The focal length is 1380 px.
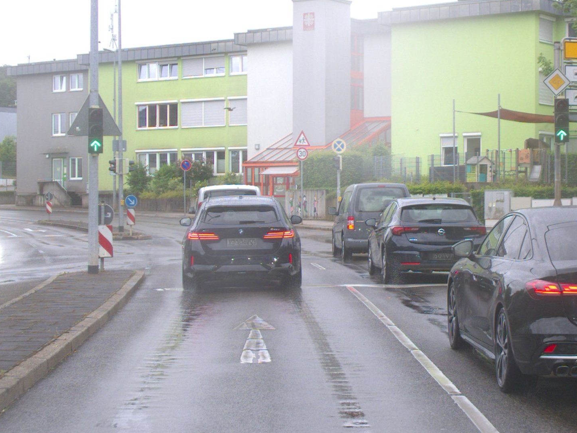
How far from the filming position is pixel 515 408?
977cm

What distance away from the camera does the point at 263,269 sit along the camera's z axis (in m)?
20.9

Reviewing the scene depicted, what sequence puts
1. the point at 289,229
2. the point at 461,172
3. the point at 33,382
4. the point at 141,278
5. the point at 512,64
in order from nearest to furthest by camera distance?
the point at 33,382
the point at 289,229
the point at 141,278
the point at 461,172
the point at 512,64

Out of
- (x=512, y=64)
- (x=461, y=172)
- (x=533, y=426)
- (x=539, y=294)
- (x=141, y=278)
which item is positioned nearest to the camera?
(x=533, y=426)

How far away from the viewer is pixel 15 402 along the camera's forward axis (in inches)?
381

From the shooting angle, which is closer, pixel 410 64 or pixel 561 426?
pixel 561 426

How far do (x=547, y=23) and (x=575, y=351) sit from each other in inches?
2474

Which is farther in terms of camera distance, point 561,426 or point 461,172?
point 461,172

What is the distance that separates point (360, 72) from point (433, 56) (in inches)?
207

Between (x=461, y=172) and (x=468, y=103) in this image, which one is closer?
(x=461, y=172)

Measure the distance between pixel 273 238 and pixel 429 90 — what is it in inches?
2146

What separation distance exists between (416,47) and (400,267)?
53.7 metres

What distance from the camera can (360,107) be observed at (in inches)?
3072

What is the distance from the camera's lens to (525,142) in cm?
7117

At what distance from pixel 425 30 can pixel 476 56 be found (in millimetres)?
3520

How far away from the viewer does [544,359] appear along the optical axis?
9.77 meters

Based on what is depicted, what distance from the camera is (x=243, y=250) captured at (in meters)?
20.9

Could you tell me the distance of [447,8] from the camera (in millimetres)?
73251

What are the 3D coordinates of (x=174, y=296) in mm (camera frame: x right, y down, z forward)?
(-1743, 1206, 21002)

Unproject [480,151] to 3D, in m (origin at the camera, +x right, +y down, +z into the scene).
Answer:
(10.21, -3.46, 73.15)

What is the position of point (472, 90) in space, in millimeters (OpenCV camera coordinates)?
(9779, -6659, 72872)

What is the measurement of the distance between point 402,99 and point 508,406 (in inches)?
2739

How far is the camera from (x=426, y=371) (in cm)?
1173
